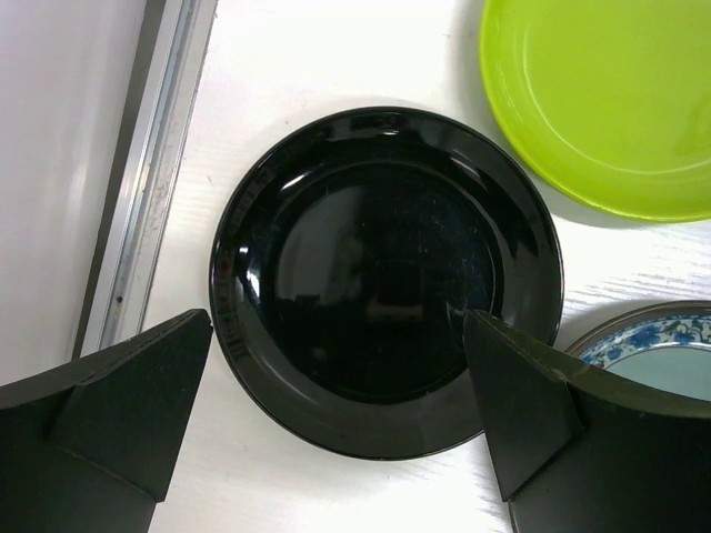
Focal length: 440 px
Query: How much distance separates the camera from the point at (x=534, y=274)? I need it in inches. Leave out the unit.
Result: 7.1
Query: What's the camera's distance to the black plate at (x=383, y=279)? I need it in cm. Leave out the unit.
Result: 19.2
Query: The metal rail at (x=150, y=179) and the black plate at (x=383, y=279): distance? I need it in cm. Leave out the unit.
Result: 15.1
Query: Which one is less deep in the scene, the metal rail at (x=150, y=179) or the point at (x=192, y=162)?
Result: point at (x=192, y=162)
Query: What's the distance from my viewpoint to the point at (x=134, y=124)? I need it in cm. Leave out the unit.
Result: 26.2
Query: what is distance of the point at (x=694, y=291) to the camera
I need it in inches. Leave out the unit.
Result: 7.4
